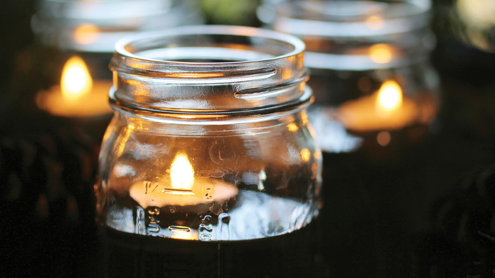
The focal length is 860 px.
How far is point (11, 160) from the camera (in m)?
0.40
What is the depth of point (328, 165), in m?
0.42
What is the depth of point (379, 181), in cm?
40.6
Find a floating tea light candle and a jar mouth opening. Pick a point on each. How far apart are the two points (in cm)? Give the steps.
Floating tea light candle: pixel (181, 188), depth: about 31.6 cm
Jar mouth opening: pixel (209, 46), depth: about 38.2 cm
Offset in the image plane: about 6.0 cm
Depth offset = 38.2 - 31.6 = 6.6 cm
Total distance = sqrt(offset in the image plane^2 + depth offset^2) = sqrt(6.0^2 + 6.6^2) = 8.9 cm
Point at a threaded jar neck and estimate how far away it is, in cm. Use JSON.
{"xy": [209, 71], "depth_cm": 31.0}
